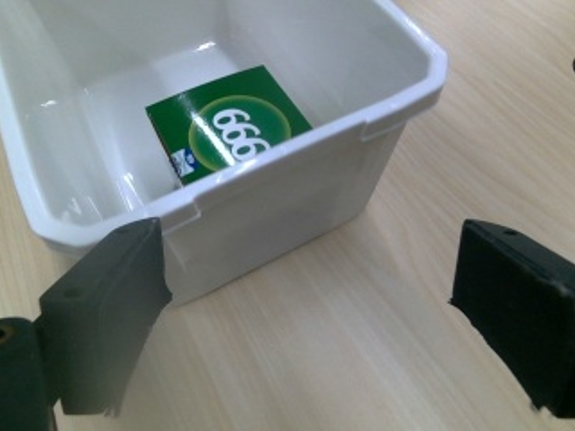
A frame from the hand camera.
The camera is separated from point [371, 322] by 24.0 cm.
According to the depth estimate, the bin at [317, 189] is 19.6 cm from the camera.
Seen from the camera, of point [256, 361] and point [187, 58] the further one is point [187, 58].
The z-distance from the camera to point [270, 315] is 24.2 cm.
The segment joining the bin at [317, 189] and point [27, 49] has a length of 19.7 cm.
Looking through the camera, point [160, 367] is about 22.7 cm away.
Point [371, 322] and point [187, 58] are 26.5 cm apart.
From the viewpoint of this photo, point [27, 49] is 23.0 cm away.
